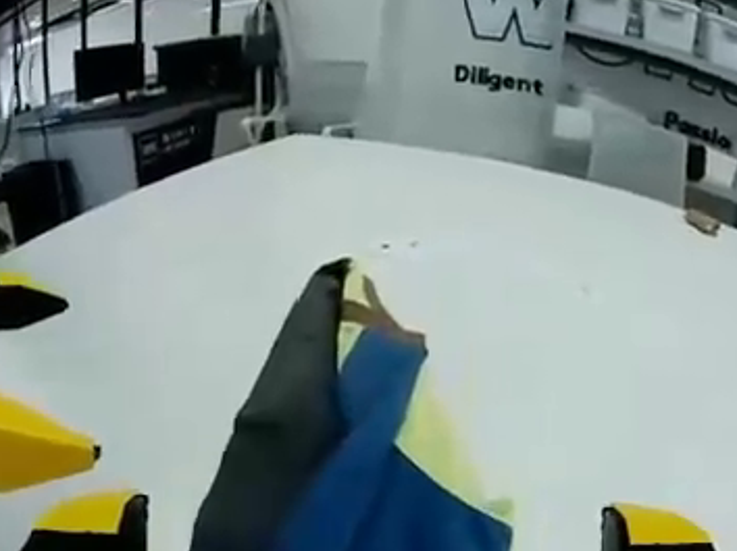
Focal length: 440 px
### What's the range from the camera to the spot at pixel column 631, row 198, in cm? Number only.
84.6

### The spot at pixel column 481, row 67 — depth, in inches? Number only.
90.8

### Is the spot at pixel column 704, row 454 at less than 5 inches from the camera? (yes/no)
no

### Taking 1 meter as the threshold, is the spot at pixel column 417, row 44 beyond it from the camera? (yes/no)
yes

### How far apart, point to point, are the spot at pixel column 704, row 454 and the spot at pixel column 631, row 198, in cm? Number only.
76.2

